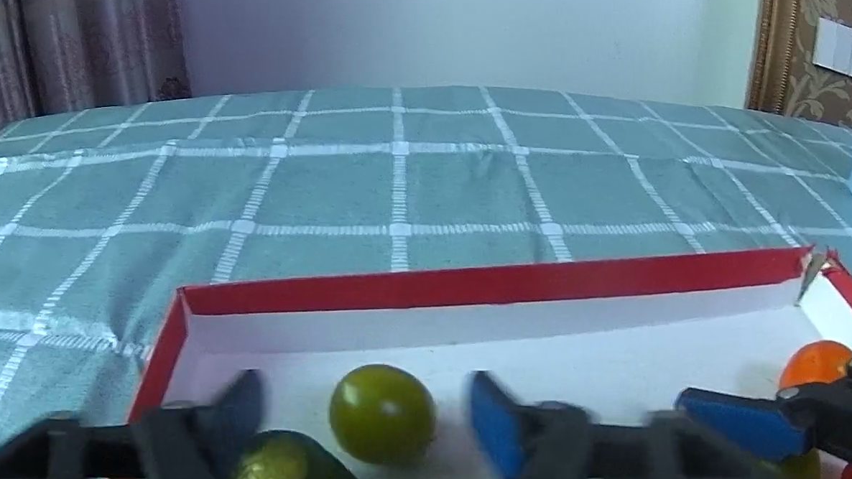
**Question:** From the camera's view, is it untrue that the orange at x=820, y=361 is not to the left of the green tomato at x=381, y=410?
**Answer:** no

**Question:** If the wrist rolled 180 degrees so the camera is upside down, would the green tomato at x=381, y=410 show up to the right or left of the orange at x=820, y=361?
**Answer:** right

**Question:** In a right-to-left scan of the image, is the red-rimmed white tray at x=612, y=339 met after or before the midpoint?
**Answer:** before

